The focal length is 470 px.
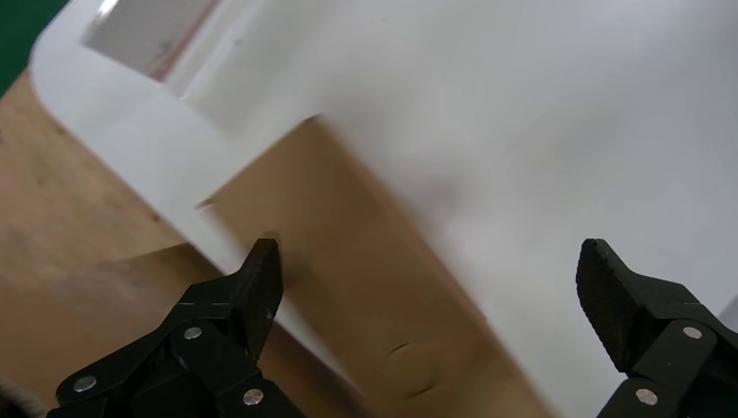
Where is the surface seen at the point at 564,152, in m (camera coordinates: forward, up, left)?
(0.403, 0.050, -0.172)

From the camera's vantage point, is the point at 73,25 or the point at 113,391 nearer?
the point at 113,391

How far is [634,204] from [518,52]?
172 millimetres

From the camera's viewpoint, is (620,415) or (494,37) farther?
(494,37)

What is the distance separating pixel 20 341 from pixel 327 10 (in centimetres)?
30.5

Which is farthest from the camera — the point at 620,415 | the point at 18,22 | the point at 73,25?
the point at 18,22

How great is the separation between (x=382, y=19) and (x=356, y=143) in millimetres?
102

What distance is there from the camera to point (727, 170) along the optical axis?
1.341ft

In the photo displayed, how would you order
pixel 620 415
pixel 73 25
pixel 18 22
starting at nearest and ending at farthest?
pixel 620 415 < pixel 73 25 < pixel 18 22

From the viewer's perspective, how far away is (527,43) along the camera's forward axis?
0.393 m

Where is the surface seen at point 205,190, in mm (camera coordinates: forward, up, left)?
(397, 15, 136)

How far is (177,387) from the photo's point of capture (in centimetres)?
10.0

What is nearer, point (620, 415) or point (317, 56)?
point (620, 415)

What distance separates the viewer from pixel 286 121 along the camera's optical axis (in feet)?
1.292

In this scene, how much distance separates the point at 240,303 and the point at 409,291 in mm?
65

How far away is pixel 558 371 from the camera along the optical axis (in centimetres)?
42.7

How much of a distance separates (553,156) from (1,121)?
3.464 feet

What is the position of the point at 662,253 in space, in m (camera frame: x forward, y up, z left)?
(0.415, -0.041, -0.271)

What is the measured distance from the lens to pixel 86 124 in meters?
0.392

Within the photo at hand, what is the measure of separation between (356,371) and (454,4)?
0.324m

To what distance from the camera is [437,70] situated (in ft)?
1.290

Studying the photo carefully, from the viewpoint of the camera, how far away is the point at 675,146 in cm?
40.5

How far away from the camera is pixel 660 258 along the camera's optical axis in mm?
416
